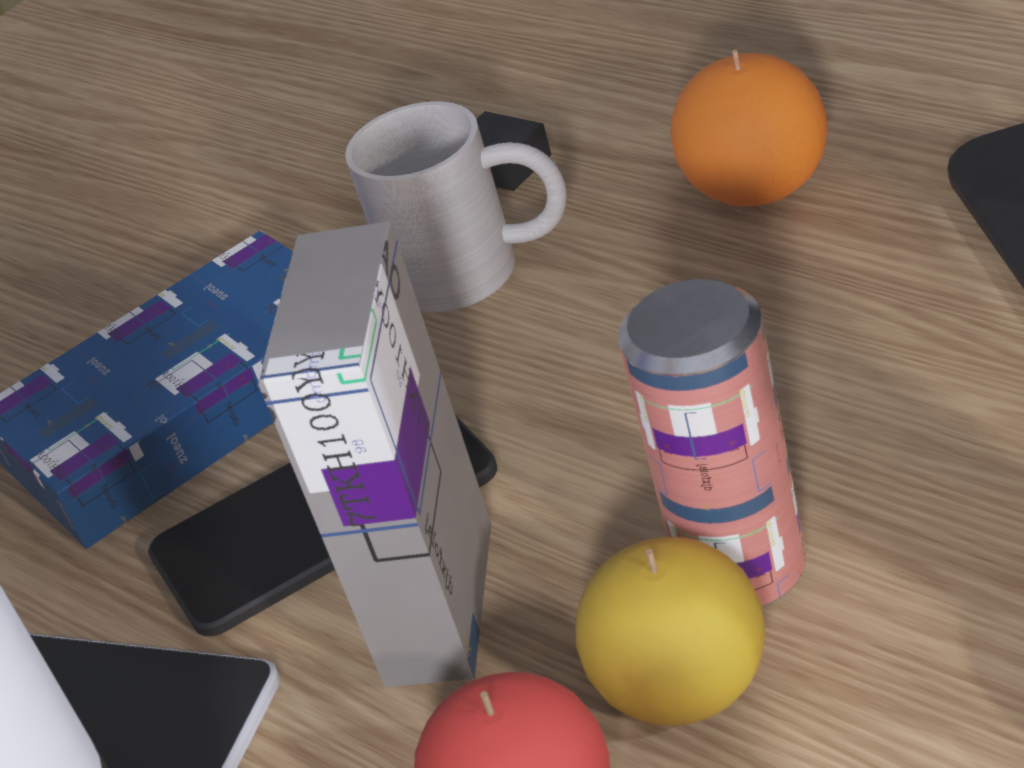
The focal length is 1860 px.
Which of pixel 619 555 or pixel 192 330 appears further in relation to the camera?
pixel 192 330

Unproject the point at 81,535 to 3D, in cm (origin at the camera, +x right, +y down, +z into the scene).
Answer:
(-19.9, 7.0, 86.0)

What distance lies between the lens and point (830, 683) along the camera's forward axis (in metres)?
0.706

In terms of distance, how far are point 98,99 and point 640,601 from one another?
2.198ft

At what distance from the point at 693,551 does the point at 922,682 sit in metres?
0.100

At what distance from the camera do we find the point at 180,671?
779 mm

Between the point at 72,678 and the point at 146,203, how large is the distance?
14.93 inches

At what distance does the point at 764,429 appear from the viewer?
68.9 cm

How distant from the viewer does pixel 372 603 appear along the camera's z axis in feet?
2.373

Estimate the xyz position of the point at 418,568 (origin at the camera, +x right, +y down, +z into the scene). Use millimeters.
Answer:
(-36, 70, 709)

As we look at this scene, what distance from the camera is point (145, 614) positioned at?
2.699 feet

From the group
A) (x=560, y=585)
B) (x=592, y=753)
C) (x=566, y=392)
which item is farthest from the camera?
(x=566, y=392)

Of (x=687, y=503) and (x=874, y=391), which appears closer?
(x=687, y=503)

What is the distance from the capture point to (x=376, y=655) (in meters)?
0.743

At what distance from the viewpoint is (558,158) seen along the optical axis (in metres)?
1.025

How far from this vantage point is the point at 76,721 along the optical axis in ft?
1.762

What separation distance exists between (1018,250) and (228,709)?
0.413 m
